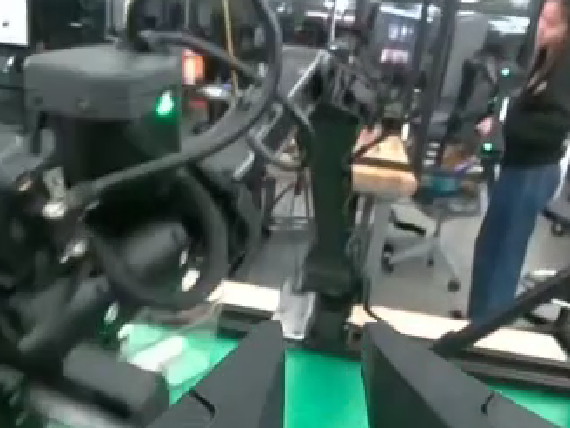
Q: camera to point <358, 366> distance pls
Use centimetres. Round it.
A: Roughly 73 centimetres.
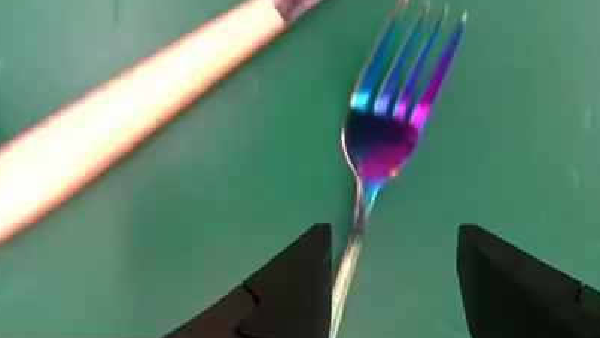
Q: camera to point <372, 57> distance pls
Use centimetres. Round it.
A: Roughly 13 centimetres.
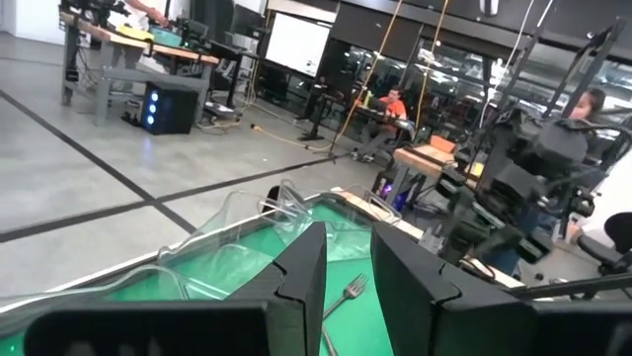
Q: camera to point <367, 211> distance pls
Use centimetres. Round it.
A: Roughly 89 centimetres.
